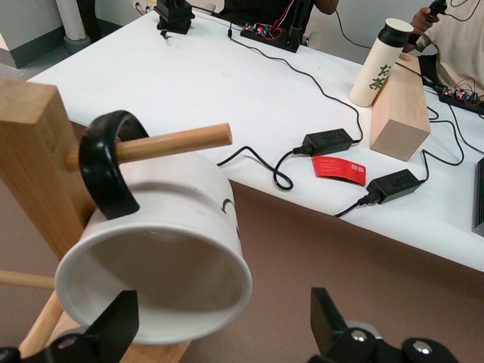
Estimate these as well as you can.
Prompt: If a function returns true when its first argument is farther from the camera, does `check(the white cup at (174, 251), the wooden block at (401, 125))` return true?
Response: no

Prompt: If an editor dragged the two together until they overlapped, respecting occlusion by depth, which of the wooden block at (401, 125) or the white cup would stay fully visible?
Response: the white cup

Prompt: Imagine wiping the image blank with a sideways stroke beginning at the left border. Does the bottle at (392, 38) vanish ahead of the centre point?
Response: no

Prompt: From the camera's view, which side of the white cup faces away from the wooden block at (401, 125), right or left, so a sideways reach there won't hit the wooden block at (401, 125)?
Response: left

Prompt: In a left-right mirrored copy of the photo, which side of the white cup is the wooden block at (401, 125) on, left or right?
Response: left

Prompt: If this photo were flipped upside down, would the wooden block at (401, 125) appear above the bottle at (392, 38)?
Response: yes

